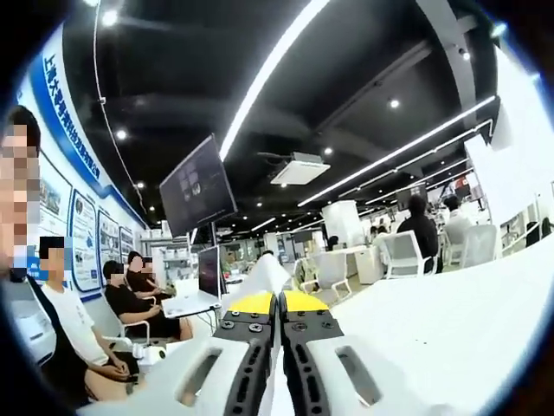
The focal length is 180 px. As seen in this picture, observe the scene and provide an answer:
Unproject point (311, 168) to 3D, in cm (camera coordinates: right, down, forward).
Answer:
(63.8, -80.2, 336.9)

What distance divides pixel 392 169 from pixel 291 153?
3413 mm

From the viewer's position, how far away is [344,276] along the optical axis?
7.066ft

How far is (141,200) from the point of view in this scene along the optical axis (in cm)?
378.6

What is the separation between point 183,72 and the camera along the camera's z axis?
4.629ft

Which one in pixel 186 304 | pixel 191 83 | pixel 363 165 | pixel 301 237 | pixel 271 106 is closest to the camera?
pixel 186 304

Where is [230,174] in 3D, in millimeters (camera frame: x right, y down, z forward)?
(-1008, -773, 3768)

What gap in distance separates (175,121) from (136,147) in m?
0.926

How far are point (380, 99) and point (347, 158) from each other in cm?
172.8

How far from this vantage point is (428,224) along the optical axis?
137.5cm

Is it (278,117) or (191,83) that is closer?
(191,83)

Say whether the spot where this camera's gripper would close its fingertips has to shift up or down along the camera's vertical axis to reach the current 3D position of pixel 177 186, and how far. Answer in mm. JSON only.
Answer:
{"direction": "up", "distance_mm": 184}

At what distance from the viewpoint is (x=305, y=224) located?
18.263 feet

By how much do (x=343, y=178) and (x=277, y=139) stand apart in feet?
8.057

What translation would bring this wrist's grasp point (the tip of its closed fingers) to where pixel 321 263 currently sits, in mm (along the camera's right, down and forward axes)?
(655, 753, 2503)

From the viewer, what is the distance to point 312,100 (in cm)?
218.6

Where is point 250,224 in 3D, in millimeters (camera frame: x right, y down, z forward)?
(-786, 387, 5239)

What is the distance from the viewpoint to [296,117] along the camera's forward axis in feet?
8.144

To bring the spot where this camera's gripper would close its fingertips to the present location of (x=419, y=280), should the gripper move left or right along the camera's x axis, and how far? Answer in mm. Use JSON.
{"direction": "right", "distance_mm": 713}

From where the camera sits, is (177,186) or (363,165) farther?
(363,165)

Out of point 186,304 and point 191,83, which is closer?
point 186,304

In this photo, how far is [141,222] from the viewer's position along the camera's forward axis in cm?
416.8

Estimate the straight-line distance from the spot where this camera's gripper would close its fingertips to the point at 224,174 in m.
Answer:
0.647

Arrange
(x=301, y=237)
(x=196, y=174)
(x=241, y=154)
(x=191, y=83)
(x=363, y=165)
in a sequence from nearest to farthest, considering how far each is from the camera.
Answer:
(x=196, y=174) → (x=191, y=83) → (x=241, y=154) → (x=363, y=165) → (x=301, y=237)

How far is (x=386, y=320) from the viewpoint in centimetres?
45.4

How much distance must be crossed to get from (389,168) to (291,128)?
341.7cm

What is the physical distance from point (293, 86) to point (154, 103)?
6.030 ft
